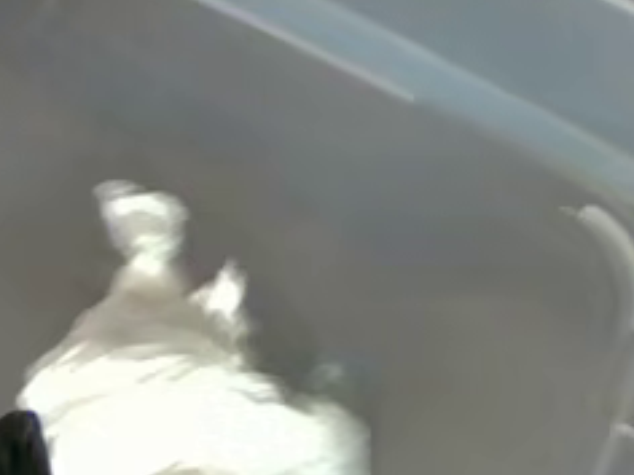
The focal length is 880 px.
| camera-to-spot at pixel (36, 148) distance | 26 cm |
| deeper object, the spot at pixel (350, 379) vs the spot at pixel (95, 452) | The spot at pixel (350, 379) |
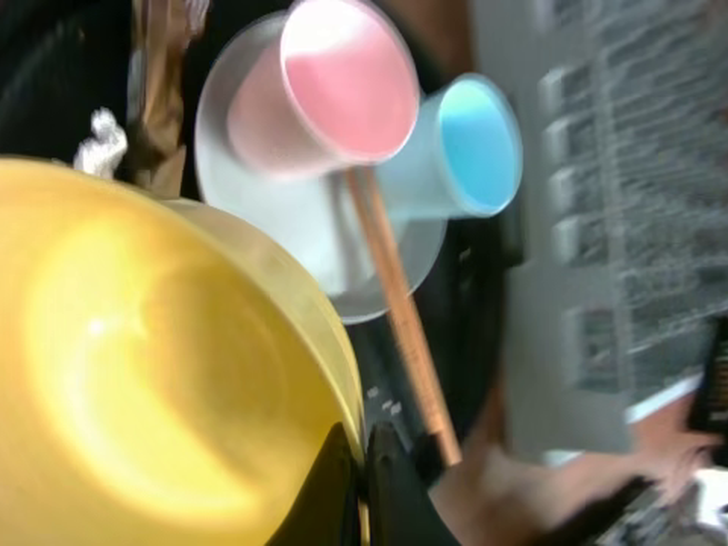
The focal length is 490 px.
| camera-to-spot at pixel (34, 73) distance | 22 cm |
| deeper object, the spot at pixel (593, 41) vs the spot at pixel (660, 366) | The spot at pixel (660, 366) |
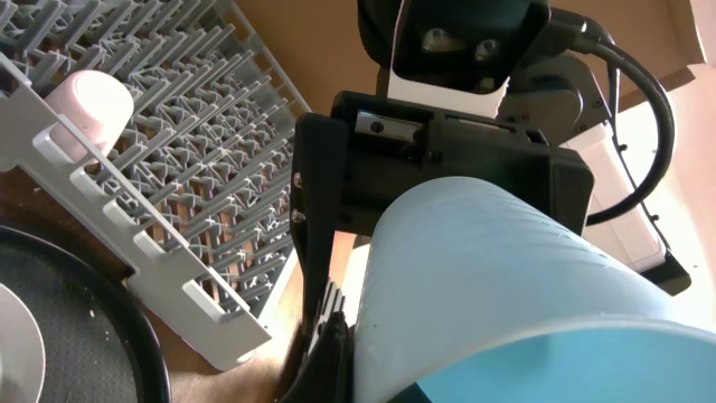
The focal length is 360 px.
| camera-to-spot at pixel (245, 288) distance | 52 cm |
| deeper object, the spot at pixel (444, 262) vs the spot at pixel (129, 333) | The spot at pixel (129, 333) |
